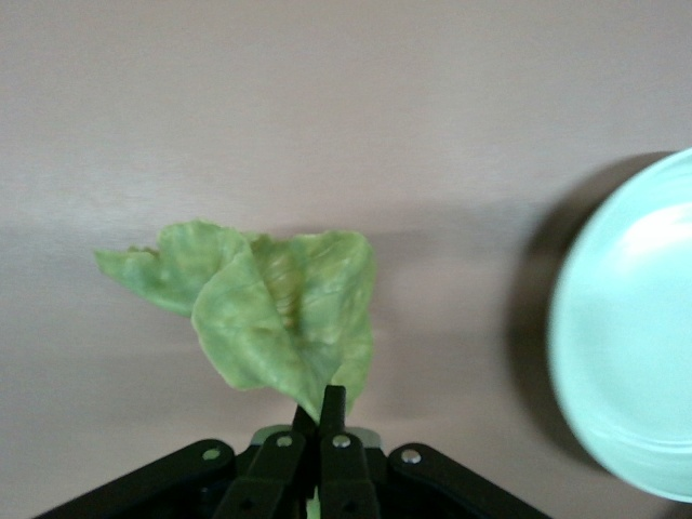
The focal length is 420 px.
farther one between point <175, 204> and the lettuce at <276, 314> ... point <175, 204>
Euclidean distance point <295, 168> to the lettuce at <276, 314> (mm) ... 108
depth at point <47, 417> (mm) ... 224
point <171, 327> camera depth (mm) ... 224
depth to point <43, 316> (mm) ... 218
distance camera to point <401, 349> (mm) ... 235
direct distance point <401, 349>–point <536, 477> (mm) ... 116
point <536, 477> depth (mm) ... 249
